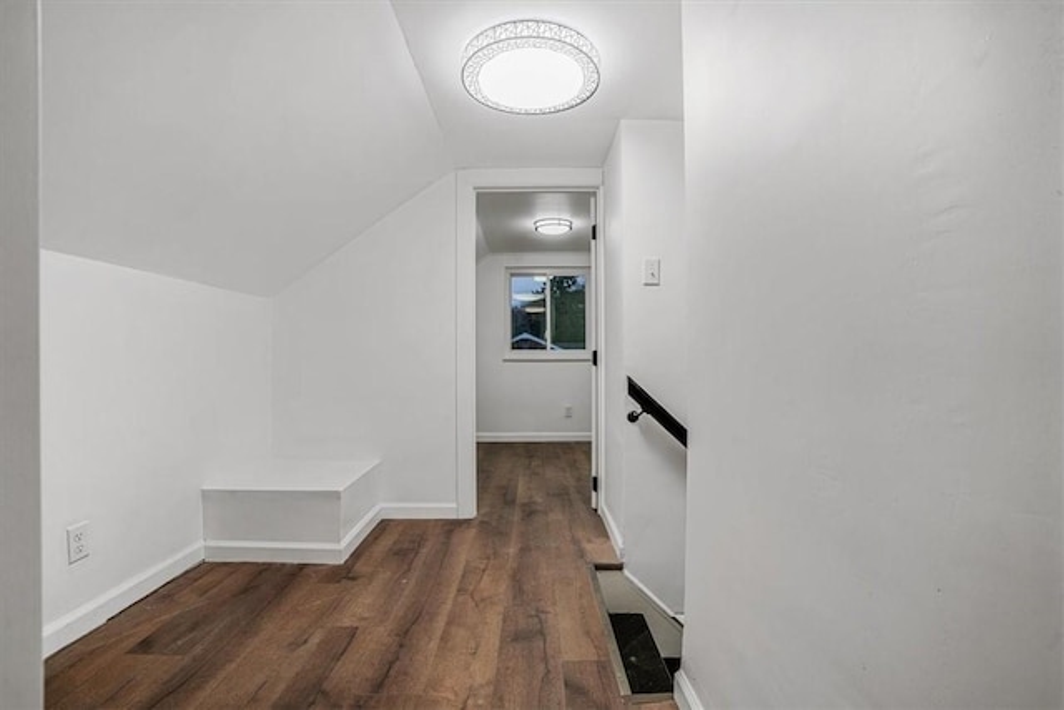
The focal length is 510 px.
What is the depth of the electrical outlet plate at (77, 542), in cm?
168.2
